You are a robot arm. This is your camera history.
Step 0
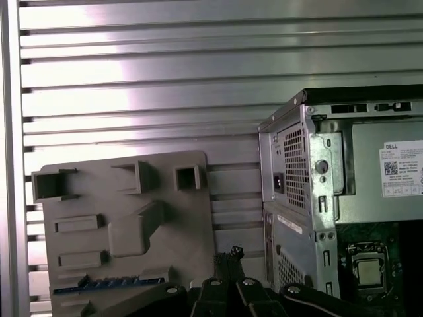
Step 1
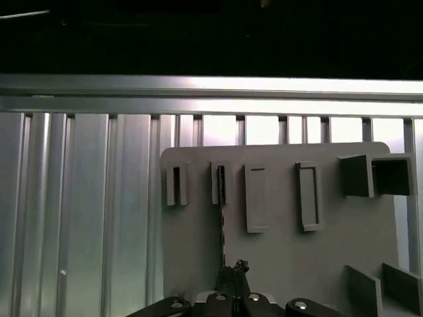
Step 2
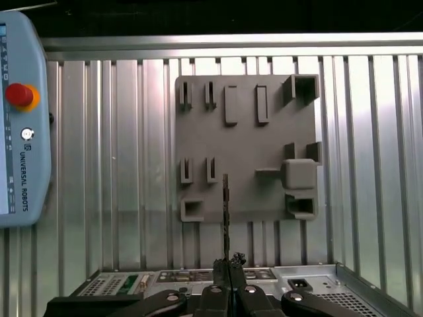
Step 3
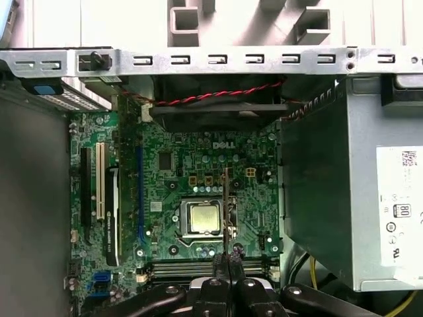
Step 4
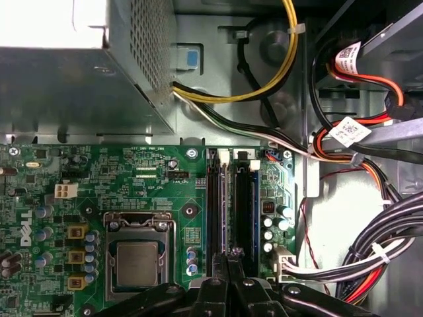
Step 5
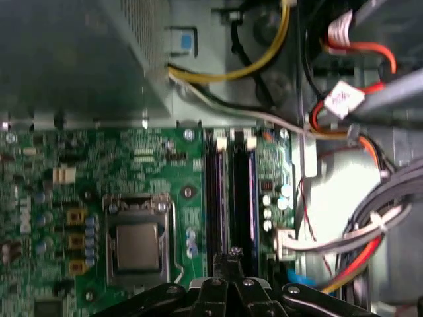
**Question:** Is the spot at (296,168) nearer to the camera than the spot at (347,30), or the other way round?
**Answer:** the spot at (347,30)

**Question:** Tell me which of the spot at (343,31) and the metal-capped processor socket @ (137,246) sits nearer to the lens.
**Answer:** the spot at (343,31)

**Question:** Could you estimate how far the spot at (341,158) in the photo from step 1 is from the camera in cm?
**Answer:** around 23.5cm

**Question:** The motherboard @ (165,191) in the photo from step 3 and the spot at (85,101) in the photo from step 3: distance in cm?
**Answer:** around 13.0cm

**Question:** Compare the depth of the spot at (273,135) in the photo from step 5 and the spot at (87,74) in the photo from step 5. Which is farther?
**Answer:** the spot at (273,135) in the photo from step 5

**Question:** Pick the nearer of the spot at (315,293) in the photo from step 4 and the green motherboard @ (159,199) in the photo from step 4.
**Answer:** the spot at (315,293) in the photo from step 4

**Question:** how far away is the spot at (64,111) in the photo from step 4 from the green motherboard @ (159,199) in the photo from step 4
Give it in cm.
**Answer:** around 9.5cm

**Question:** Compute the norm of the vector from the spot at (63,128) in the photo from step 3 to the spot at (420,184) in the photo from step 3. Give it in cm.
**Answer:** around 33.8cm

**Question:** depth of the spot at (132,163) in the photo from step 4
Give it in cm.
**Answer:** around 19.8cm

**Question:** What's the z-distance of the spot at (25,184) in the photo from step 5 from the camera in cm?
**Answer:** around 19.4cm

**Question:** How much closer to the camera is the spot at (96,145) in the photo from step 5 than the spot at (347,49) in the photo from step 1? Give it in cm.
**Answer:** 81.8cm

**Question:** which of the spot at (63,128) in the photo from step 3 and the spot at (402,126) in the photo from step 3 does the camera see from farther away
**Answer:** the spot at (63,128) in the photo from step 3

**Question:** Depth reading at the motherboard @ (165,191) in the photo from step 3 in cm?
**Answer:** around 30.8cm

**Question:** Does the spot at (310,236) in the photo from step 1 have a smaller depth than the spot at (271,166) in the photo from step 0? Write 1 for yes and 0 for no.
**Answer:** 1

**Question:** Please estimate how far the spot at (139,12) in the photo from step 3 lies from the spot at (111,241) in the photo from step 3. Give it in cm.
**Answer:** around 27.6cm

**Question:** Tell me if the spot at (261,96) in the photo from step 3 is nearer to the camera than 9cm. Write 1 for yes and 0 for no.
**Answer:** 0

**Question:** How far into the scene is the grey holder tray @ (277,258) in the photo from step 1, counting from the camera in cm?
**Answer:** around 23.0cm

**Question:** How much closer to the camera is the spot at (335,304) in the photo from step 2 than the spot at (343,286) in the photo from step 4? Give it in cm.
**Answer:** 5.4cm

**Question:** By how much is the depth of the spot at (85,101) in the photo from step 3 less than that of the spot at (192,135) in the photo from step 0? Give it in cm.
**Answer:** 9.3cm

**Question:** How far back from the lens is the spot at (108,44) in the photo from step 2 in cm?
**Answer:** around 39.4cm

